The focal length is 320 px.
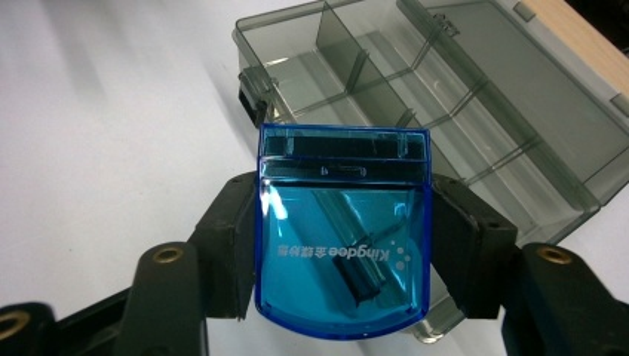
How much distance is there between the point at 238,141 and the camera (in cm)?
20.3

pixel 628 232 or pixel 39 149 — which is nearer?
pixel 39 149

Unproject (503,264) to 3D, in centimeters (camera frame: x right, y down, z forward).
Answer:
(4.2, 1.9, 7.0)

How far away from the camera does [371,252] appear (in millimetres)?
83

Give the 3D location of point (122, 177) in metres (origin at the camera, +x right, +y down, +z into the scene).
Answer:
(-0.109, 0.000, 0.182)

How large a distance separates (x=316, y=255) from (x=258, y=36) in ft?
0.55

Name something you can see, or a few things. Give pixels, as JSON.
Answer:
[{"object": "blue clear plastic case", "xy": [343, 245]}]

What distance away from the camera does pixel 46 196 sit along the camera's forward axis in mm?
171

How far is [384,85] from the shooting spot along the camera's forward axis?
0.19m

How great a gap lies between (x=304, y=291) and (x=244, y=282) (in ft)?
0.05

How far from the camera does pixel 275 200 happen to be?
0.09 m

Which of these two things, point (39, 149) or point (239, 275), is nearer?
point (239, 275)

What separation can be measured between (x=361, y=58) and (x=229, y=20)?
114 mm

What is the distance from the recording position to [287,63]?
235mm

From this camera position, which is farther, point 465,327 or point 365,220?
point 465,327

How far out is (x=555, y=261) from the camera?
63 mm

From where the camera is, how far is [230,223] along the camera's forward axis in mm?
70

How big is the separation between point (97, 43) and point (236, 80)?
3.80 inches
